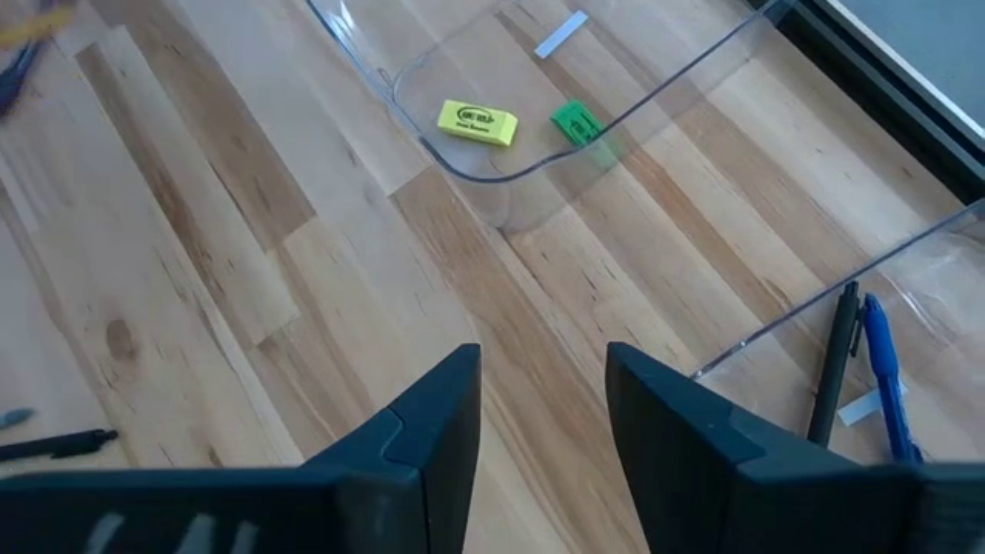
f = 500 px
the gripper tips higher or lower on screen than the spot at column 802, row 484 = higher
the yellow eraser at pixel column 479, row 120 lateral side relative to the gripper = left
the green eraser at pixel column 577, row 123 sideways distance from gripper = right by 4 cm
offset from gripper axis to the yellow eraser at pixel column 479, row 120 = left by 3 cm, up by 4 cm
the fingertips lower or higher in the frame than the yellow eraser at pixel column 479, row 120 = lower
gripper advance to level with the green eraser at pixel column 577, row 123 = 24 cm
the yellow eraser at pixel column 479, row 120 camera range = 33 cm
